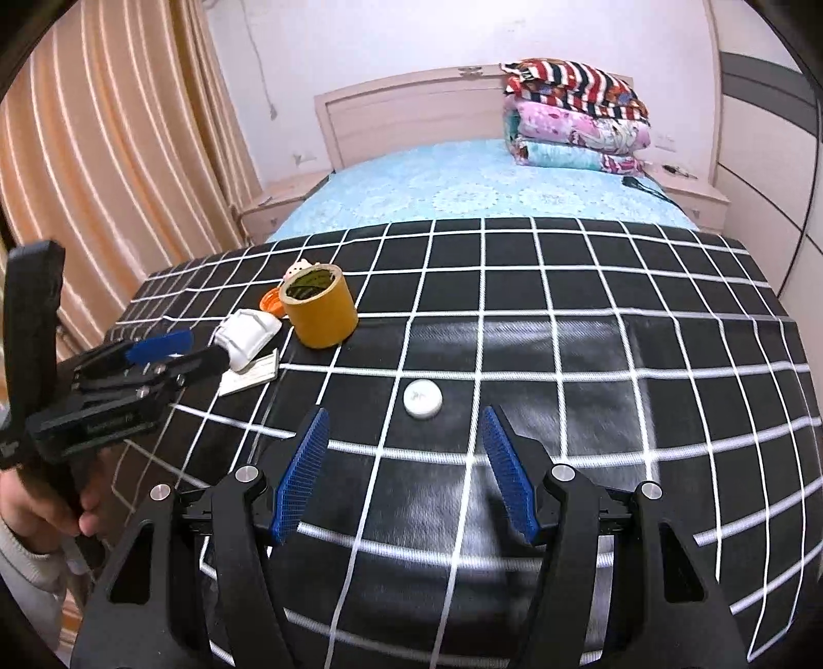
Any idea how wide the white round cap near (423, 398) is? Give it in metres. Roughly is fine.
approx. 0.02 m
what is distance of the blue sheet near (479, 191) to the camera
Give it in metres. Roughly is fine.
approx. 0.90 m
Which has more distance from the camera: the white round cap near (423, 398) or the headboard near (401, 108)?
the headboard
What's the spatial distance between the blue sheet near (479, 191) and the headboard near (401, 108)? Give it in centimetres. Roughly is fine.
approx. 82 cm
